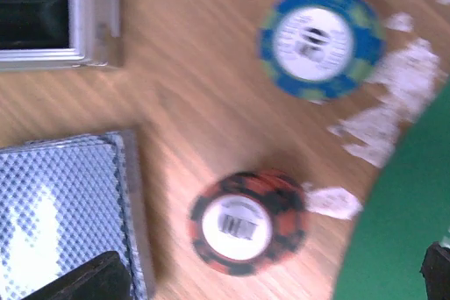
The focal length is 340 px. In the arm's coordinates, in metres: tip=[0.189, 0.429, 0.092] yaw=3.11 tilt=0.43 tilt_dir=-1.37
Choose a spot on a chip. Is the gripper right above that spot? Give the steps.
Chip: pixel (247, 218)
Going straight down, the gripper lands at: (287, 230)
Error right in the picture ≈ -0.015 m
Error up in the picture ≈ 0.005 m
Picture right, in the arm's axes = (cos(yaw), sin(yaw)) = (cos(3.11), sin(3.11)) = (-1.000, 0.032)
Picture up, in the arm's axes = (-sin(yaw), cos(yaw)) = (-0.032, -1.000)
Move = error right · picture right + error up · picture up = -0.015 · (-1.000, 0.032) + 0.005 · (-0.032, -1.000) = (0.015, -0.005) m
Goal = tip + move = (0.189, 0.429) + (0.015, -0.005) = (0.204, 0.424) m
Distance to move = √(0.015² + (-0.005)²) = 0.016 m
Lined up (within 0.02 m)? 0.016 < 0.02, so yes
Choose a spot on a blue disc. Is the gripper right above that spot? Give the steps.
Blue disc: pixel (321, 35)
Going straight down, the gripper lands at: (287, 230)
Error right in the picture ≈ 0.014 m
Error up in the picture ≈ 0.072 m
Picture right, in the arm's axes = (cos(yaw), sin(yaw)) = (cos(3.11), sin(3.11)) = (-1.000, 0.032)
Picture up, in the arm's axes = (-sin(yaw), cos(yaw)) = (-0.032, -1.000)
Move = error right · picture right + error up · picture up = 0.014 · (-1.000, 0.032) + 0.072 · (-0.032, -1.000) = (-0.016, -0.072) m
Goal = tip + move = (0.189, 0.429) + (-0.016, -0.072) = (0.173, 0.357) m
Distance to move = √((-0.016)² + (-0.072)²) = 0.074 m
Lined up (within 0.02 m)? 0.074 ≥ 0.02, so no
